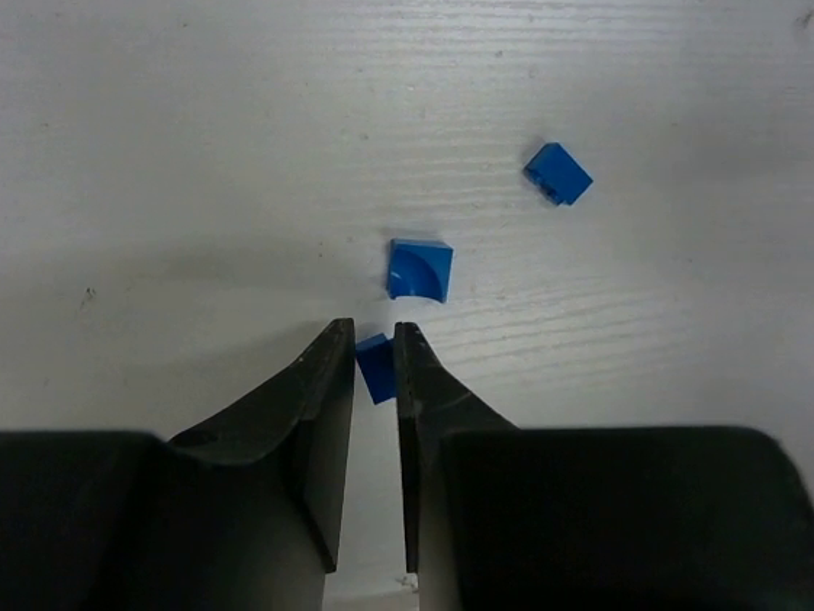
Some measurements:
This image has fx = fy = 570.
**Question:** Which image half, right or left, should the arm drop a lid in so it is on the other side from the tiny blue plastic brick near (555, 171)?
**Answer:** left

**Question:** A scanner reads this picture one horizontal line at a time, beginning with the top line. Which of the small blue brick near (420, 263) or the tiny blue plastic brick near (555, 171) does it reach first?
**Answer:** the tiny blue plastic brick

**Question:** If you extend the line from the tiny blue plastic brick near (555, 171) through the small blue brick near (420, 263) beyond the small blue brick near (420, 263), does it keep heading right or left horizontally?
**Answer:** left

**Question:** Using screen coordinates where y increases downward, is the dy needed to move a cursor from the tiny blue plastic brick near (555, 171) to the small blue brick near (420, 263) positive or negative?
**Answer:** positive

